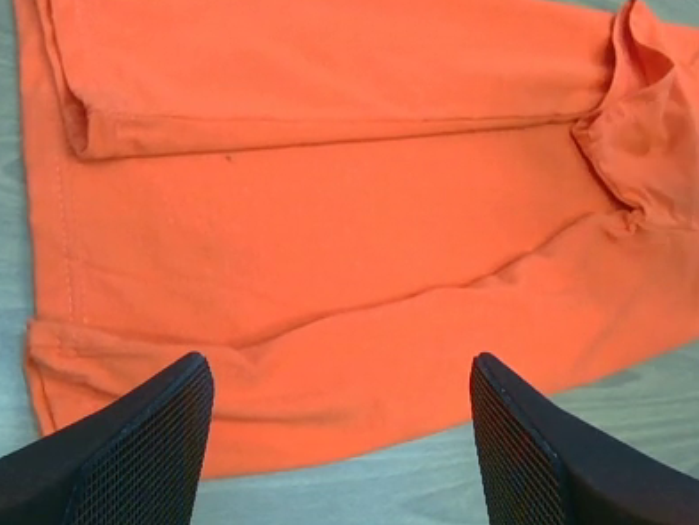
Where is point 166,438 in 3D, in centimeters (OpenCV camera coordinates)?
(-3.0, 2.9, 11.4)

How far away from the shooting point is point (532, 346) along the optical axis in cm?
38.0

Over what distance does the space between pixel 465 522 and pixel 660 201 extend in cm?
26.1

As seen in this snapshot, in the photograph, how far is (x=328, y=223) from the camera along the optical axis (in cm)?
34.7

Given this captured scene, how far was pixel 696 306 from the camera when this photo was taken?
1.531 feet

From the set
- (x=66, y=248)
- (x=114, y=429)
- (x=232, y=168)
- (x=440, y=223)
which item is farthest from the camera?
(x=440, y=223)

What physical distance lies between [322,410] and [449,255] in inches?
4.71

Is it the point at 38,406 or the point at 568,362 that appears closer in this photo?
the point at 38,406

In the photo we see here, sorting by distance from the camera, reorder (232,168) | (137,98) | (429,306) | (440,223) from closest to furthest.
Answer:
(137,98) < (232,168) < (429,306) < (440,223)

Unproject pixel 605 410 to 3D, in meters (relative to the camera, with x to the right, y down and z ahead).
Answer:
(0.155, 0.089, 0.414)

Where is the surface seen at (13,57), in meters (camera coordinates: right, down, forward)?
(-0.139, -0.085, 0.293)

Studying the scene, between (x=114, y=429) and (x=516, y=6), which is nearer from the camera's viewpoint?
(x=114, y=429)

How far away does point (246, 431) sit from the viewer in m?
0.291

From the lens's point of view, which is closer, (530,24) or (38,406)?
(38,406)

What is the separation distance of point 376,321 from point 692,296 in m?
0.256

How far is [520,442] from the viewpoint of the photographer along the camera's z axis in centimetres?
9.8

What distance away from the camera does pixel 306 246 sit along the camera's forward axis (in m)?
0.338

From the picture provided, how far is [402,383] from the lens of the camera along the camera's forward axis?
0.331m

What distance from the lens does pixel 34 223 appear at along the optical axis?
0.918ft

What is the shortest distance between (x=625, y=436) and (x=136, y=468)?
38.3cm

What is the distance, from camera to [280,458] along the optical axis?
0.979 feet

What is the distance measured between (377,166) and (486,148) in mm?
80

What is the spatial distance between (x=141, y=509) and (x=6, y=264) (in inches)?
8.01
